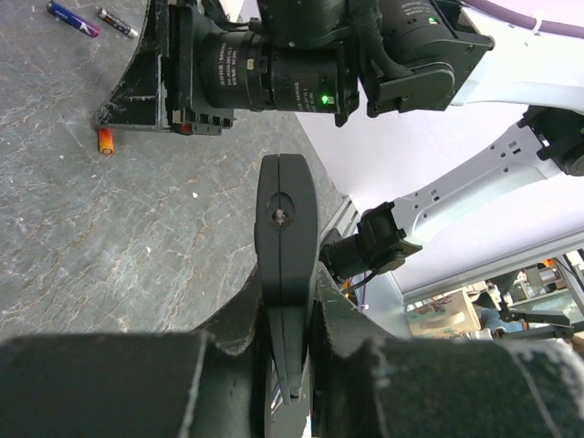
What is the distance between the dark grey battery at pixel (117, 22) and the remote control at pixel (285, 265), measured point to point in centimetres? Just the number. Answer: 42.9
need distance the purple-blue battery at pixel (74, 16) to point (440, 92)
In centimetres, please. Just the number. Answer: 33.5
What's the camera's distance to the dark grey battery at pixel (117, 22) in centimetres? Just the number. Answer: 38.4
